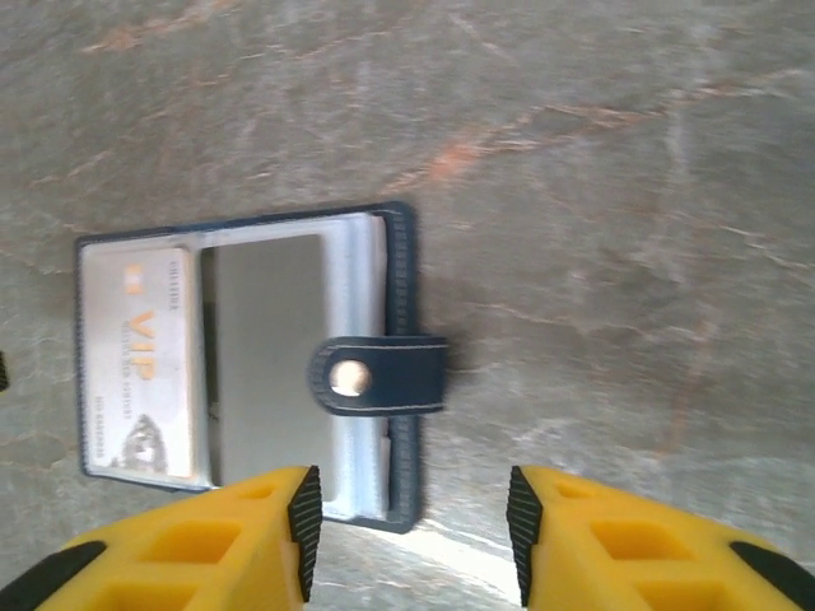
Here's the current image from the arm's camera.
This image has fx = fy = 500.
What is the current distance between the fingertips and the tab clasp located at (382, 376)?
Around 4.4 cm to the tab clasp located at (382, 376).
